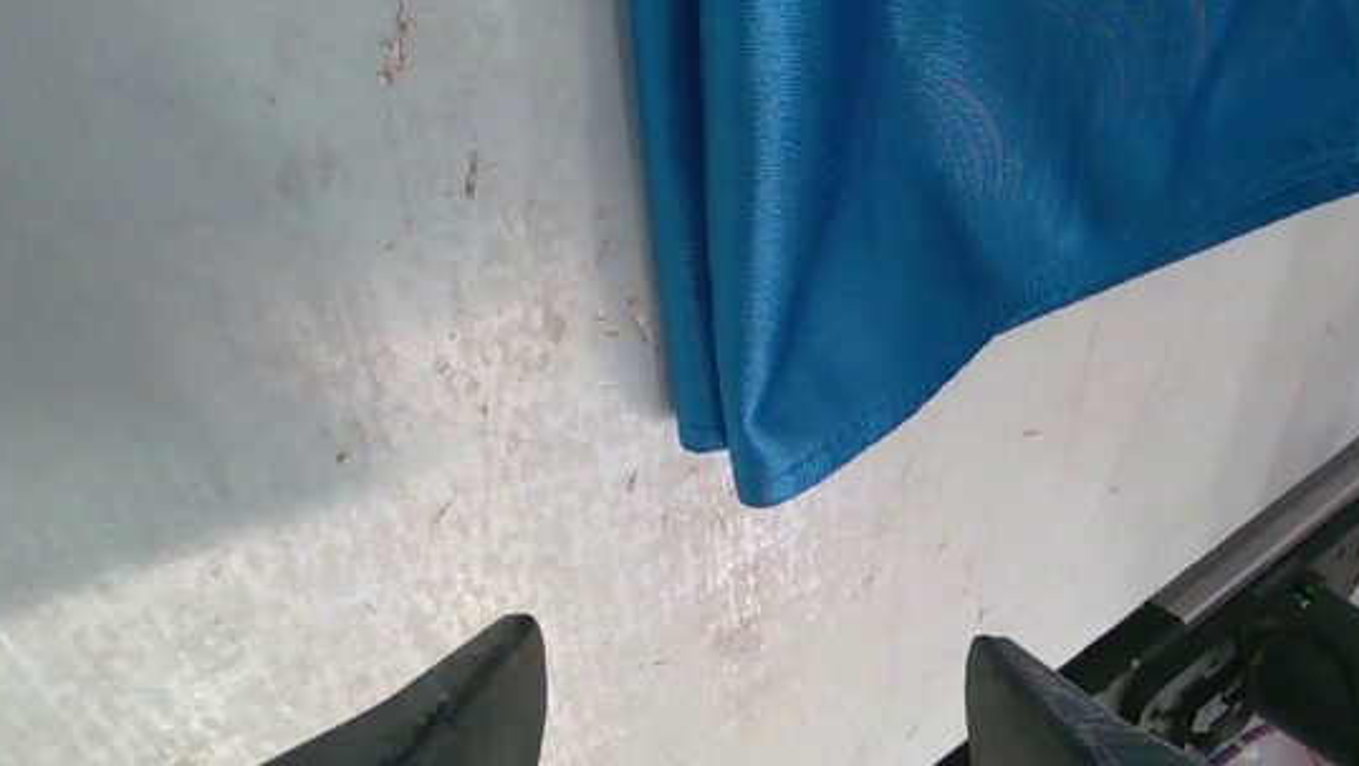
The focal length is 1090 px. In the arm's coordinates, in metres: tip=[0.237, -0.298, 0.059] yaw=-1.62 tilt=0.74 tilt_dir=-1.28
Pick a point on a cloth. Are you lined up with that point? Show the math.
Cloth: at (978, 112)
Spot straight below the gripper: (555, 493)
Gap right in the picture ≈ 0.091 m
Gap up in the picture ≈ 0.046 m
Picture right, in the arm's axes = (cos(yaw), sin(yaw)) = (cos(-1.62), sin(-1.62)) = (-0.049, -0.999)
Picture up, in the arm's axes = (-sin(yaw), cos(yaw)) = (0.999, -0.049)
Move = gap right · picture right + gap up · picture up = 0.091 · (-0.049, -0.999) + 0.046 · (0.999, -0.049) = (0.041, -0.093) m
Goal = tip + move = (0.237, -0.298) + (0.041, -0.093) = (0.278, -0.391) m
Length of the move = √(0.041² + (-0.093)²) = 0.102 m
Lined up (within 0.02 m)? 0.102 ≥ 0.02, so no
